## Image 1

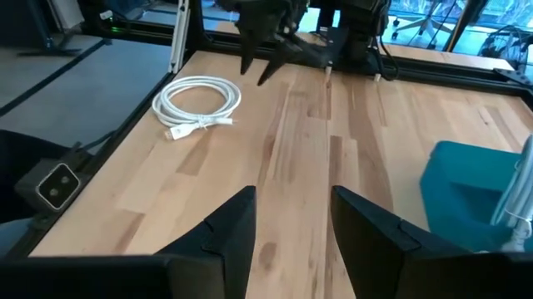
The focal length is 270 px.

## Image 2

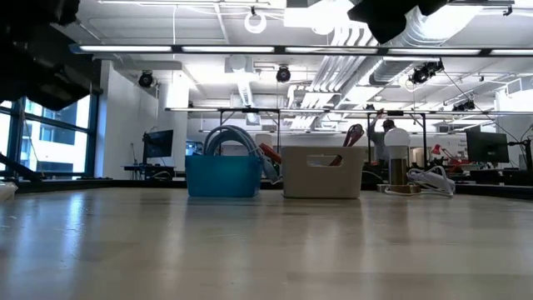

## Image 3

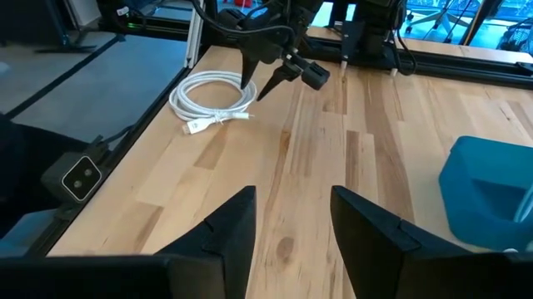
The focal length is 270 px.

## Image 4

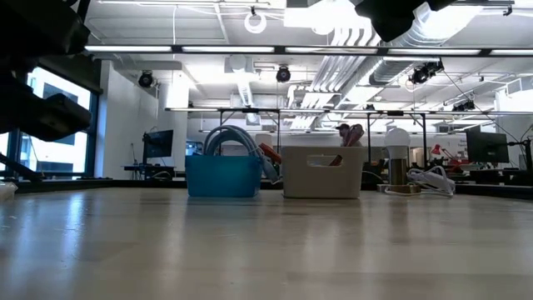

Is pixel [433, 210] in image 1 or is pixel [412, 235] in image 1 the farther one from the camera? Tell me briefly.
My answer is pixel [433, 210] in image 1.
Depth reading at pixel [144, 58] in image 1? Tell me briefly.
It's 2.33 m away.
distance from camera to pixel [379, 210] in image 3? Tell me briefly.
It's roughly 0.08 m from the lens.
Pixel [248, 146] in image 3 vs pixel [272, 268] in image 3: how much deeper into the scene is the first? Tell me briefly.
0.12 m behind.
